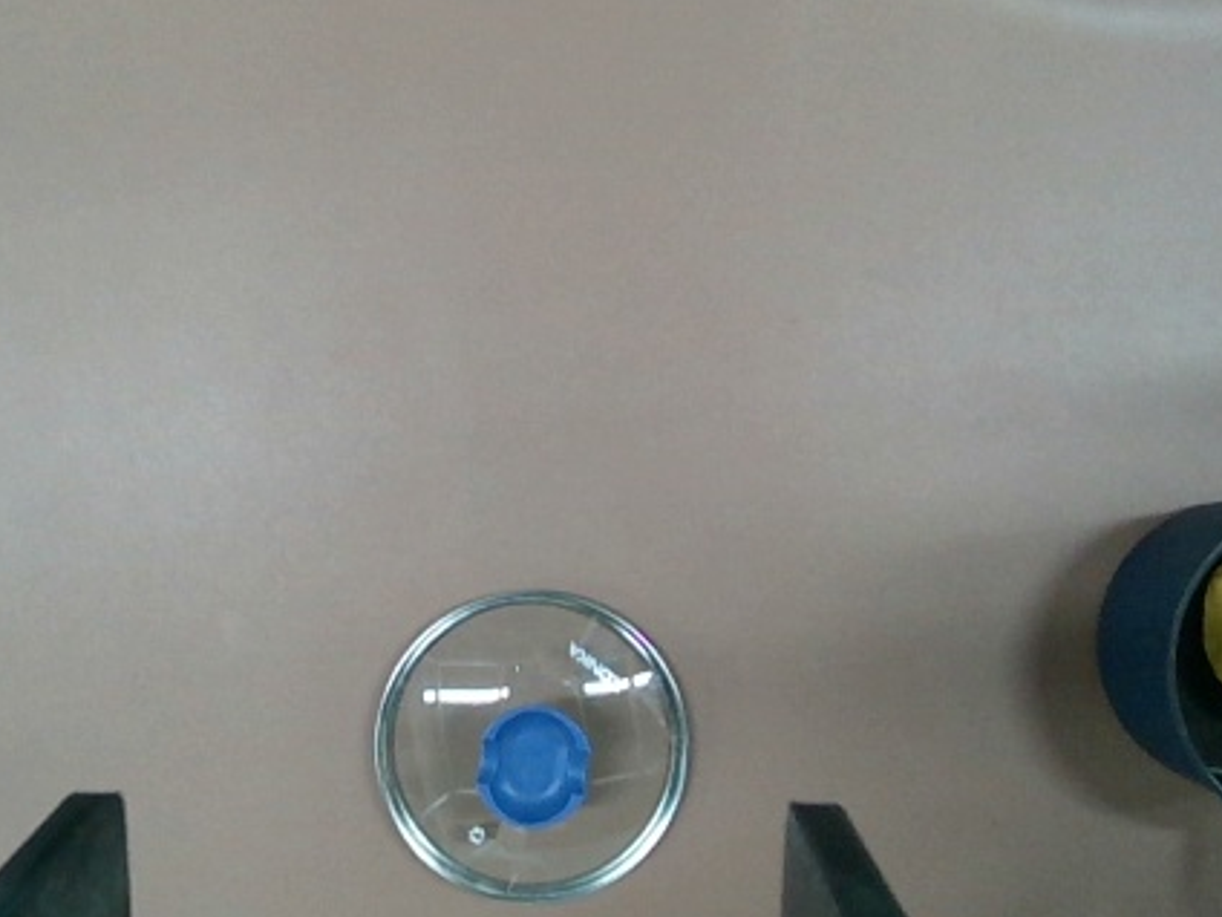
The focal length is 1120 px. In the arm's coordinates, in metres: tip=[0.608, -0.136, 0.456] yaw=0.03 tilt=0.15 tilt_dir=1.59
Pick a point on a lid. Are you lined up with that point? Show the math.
Lid: pixel (534, 742)
Going straight down, the gripper lands at: (512, 611)
Error right in the picture ≈ 0.010 m
Error up in the picture ≈ -0.063 m
Picture right, in the arm's axes = (cos(yaw), sin(yaw)) = (cos(0.03), sin(0.03)) = (1.000, 0.030)
Picture up, in the arm's axes = (-sin(yaw), cos(yaw)) = (-0.030, 1.000)
Move = error right · picture right + error up · picture up = 0.010 · (1.000, 0.030) + (-0.063) · (-0.030, 1.000) = (0.012, -0.063) m
Goal = tip + move = (0.608, -0.136) + (0.012, -0.063) = (0.620, -0.199) m
Distance to move = √(0.012² + (-0.063)²) = 0.064 m
Lined up (within 0.02 m)? 0.064 ≥ 0.02, so no
